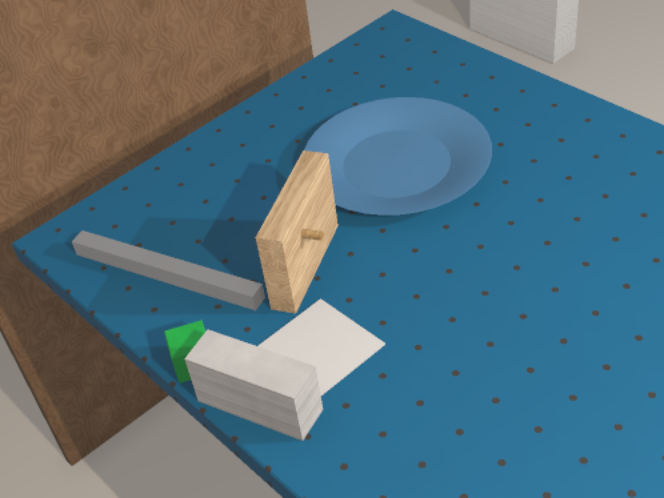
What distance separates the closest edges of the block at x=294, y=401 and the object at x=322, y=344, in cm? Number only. 0.7
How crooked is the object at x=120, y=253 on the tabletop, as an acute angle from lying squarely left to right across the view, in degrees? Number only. 27
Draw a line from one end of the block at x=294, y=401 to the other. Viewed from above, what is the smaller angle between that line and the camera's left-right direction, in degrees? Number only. 28
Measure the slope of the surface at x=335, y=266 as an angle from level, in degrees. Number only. 0
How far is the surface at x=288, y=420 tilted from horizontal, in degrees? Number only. 90
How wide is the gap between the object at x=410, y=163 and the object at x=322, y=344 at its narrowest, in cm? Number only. 12.0
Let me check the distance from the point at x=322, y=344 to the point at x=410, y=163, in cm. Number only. 28.9
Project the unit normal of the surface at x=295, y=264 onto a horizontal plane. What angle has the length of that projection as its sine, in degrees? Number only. 90
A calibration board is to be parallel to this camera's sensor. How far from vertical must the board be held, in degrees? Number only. 43
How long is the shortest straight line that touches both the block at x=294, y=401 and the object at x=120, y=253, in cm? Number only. 8.6
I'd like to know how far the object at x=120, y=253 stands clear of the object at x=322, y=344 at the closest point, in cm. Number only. 4.1
